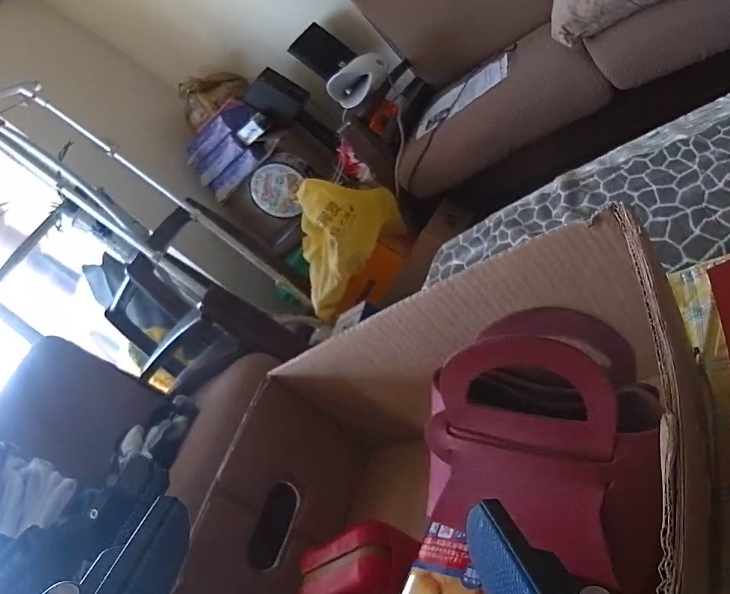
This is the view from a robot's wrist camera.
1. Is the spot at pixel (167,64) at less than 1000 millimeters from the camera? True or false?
False
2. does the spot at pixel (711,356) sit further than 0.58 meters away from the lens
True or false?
False
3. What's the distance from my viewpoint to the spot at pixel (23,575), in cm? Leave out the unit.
12.9
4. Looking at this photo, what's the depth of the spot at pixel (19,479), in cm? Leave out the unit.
66.2
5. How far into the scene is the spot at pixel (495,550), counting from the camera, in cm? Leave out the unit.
8.9
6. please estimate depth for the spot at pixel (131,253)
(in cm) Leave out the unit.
120.4
